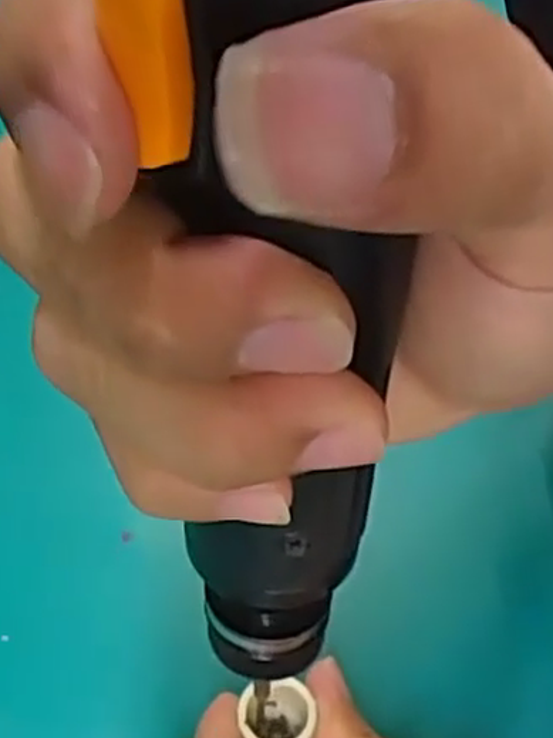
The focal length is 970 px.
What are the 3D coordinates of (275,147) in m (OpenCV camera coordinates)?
(0.000, -0.020, 0.091)

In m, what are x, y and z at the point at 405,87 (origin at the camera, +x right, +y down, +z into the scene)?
(0.012, -0.026, 0.093)

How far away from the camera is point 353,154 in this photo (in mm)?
93

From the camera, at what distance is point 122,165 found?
0.100m

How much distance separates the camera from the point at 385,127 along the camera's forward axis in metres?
0.093

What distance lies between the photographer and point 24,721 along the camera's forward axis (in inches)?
10.27

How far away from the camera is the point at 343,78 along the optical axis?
0.302 ft

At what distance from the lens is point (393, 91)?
93 millimetres

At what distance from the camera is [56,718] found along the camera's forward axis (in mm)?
262

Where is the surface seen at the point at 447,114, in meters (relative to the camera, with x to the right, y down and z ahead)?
(0.016, -0.024, 0.095)

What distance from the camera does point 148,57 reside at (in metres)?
0.100

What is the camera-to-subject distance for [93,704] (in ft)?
0.866
